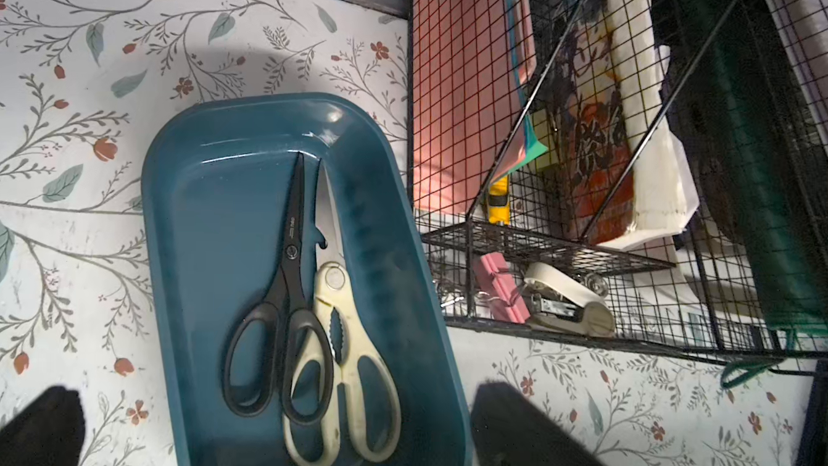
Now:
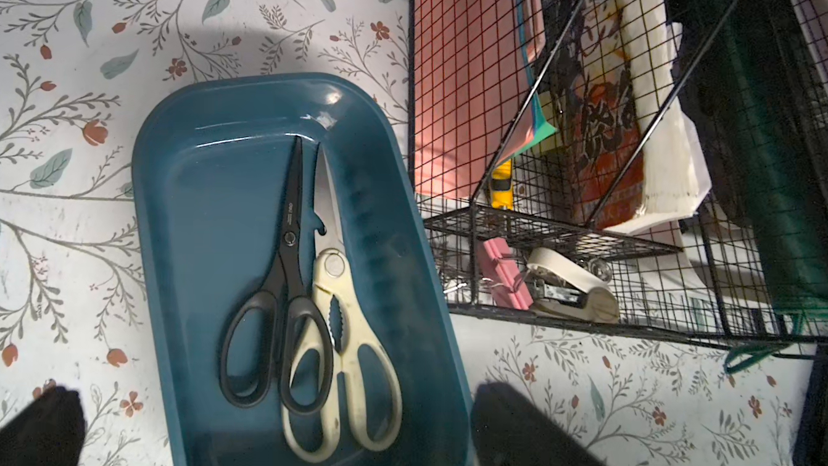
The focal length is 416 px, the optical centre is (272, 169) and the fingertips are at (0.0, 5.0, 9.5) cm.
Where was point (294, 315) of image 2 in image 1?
[296, 326]
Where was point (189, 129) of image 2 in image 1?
[195, 145]
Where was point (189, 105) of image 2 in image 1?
[195, 123]
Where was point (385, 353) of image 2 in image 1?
[385, 366]
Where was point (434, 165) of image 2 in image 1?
[432, 181]
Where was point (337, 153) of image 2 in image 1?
[337, 169]
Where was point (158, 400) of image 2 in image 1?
[163, 408]
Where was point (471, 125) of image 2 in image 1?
[467, 143]
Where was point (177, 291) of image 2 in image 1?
[182, 302]
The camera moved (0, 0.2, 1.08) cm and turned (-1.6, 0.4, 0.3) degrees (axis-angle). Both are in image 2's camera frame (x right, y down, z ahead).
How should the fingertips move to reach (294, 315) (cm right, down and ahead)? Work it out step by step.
In image 1: (296, 326)
Lens distortion: small
Corrected for the turn = (296, 326) rotated by (1.6, -0.4, -0.3) degrees = (294, 313)
Shift in y = 313 − 315 = -2 px, too small to triangulate
Depth by eye ≈ 26.9 cm
Right of the camera ≈ 1.5 cm
Down from the camera ≈ 8.9 cm
From the fingertips = (right, down, depth) − fingertips = (1.5, 8.9, 26.9) − (0.0, 5.0, 9.5) = (1.5, 3.9, 17.4) cm
If I closed now, would that point be between the fingertips? no
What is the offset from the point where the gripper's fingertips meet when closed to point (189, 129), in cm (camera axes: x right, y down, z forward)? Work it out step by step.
In image 1: (195, 145)
Lens distortion: small
Corrected for the turn = (195, 145) rotated by (1.6, -0.4, -0.3) degrees = (192, 134)
Shift in y = 134 − 129 = 5 px, too small to triangulate
Depth by eye ≈ 27.3 cm
Right of the camera ≈ -5.5 cm
Down from the camera ≈ -2.4 cm
From the fingertips = (right, down, depth) − fingertips = (-5.5, -2.4, 27.3) − (0.0, 5.0, 9.5) = (-5.5, -7.4, 17.8) cm
If I closed now, would that point be between the fingertips? no
